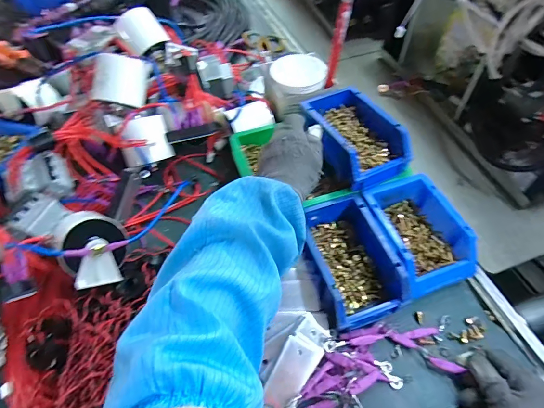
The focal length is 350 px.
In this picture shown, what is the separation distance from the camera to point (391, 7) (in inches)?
32.53

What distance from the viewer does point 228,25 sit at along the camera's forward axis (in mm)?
912

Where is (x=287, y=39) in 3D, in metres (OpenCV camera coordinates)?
(0.042, -0.443, 0.929)

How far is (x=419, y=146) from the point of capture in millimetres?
679

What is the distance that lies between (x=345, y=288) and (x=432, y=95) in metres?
0.489

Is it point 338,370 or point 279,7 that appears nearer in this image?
point 338,370

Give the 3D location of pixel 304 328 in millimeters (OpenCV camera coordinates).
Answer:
(41, 156, 431)

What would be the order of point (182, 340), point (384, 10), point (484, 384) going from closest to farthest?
point (182, 340)
point (484, 384)
point (384, 10)

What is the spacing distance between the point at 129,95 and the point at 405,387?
1.896 ft

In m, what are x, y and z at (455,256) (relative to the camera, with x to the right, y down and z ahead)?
(0.255, 0.073, 0.482)

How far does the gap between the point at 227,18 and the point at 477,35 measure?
0.605 m

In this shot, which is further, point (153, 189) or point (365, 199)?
point (153, 189)

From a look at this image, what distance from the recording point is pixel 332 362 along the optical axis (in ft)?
1.346

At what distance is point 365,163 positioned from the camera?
1.670 ft

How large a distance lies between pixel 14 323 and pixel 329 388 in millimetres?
408

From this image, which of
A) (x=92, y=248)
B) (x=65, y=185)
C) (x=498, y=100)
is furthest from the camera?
(x=498, y=100)

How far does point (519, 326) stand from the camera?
0.474 metres

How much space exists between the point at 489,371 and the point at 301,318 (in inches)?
8.55

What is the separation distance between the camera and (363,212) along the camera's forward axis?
0.479 m

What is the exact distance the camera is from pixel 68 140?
545 mm

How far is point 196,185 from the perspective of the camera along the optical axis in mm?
600

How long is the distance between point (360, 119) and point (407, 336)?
333mm
